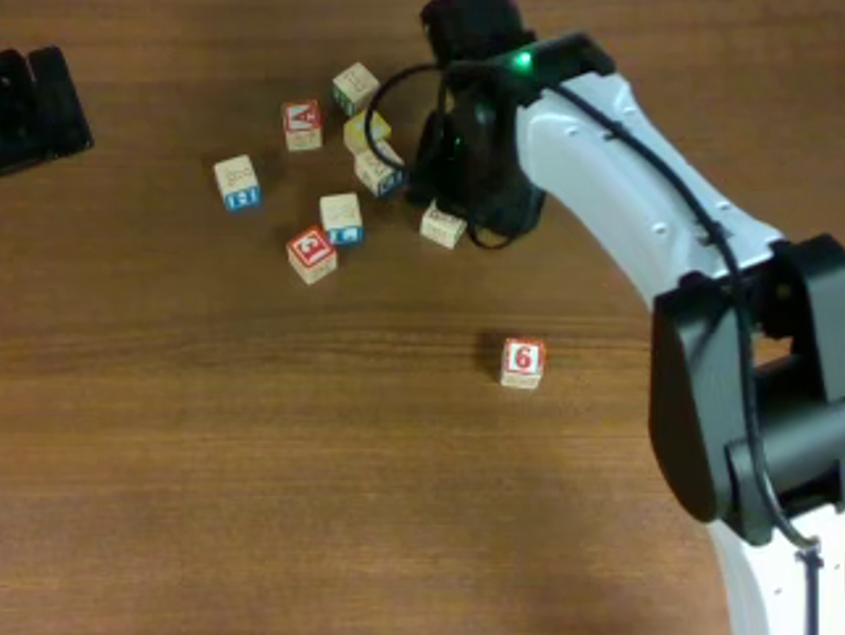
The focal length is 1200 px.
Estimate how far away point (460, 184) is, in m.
0.858
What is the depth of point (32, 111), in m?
0.713
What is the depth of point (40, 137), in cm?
71.3
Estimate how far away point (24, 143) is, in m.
0.713
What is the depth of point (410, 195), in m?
0.900
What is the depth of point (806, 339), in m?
0.598
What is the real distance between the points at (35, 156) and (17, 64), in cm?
5.5
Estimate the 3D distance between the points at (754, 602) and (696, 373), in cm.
15.5
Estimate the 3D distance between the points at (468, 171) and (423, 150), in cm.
5.9
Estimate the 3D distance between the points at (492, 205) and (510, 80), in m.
0.191
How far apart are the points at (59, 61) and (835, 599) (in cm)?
54.0
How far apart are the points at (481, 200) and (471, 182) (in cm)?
2.7
